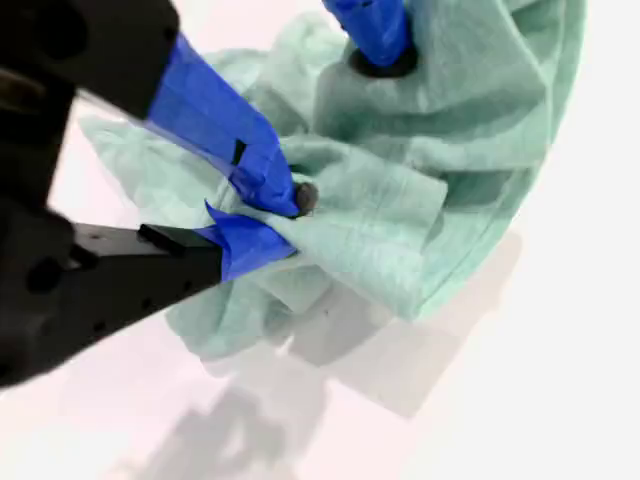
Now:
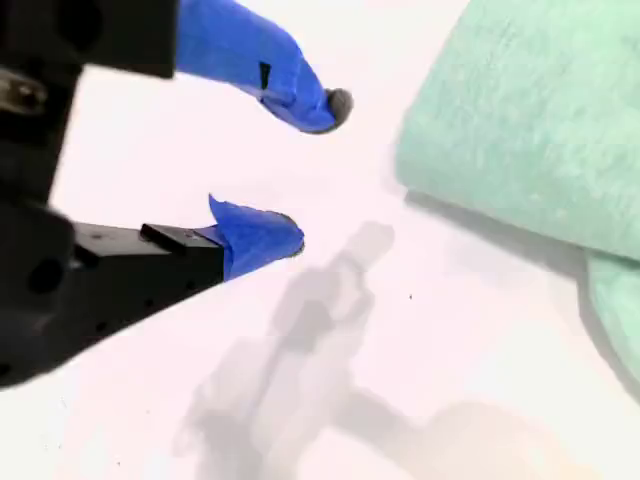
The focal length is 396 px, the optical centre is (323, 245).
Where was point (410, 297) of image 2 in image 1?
hidden
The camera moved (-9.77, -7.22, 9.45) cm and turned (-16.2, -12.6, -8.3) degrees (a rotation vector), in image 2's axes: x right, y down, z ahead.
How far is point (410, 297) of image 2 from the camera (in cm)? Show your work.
In image 1: hidden, so can't triangulate
Estimated depth ≈ 16.9 cm
